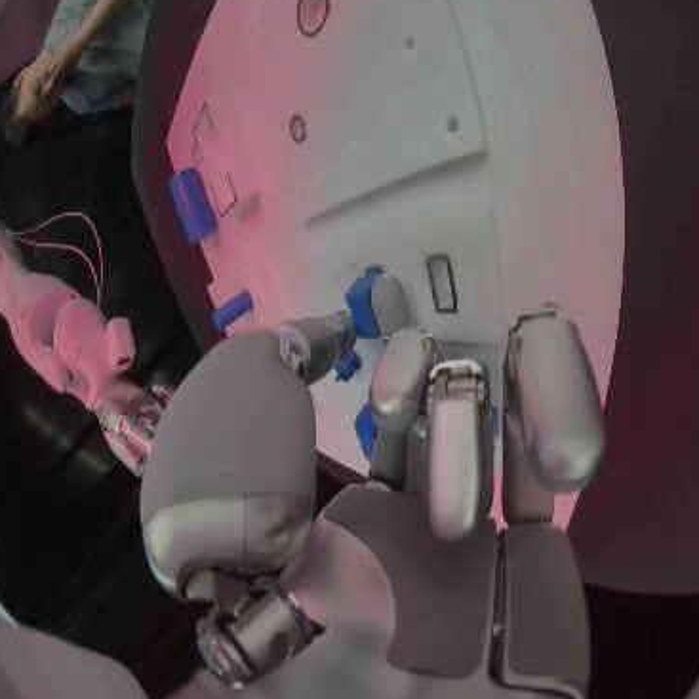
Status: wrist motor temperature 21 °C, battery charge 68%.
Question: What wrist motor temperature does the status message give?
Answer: The wrist motor temperature is 21 °C.

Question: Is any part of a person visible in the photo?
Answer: Yes, an arm and hand.

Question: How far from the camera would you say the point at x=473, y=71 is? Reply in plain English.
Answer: The camera is separated from the point at x=473, y=71 by 6.8 centimetres.

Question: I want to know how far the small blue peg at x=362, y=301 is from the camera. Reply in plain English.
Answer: The small blue peg at x=362, y=301 sits 12.4 centimetres from the camera.

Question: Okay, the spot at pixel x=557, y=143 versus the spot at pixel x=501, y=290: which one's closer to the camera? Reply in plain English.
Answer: Checking the spot at pixel x=557, y=143 against the spot at pixel x=501, y=290, the one with less depth is the spot at pixel x=557, y=143.

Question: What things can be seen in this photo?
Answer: There is a grey robot hand, a pale board-like surface with holes, several blue pieces, part of another robot arm, and a person's arm.

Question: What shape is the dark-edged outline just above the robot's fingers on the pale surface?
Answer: It is a narrow rectangle.

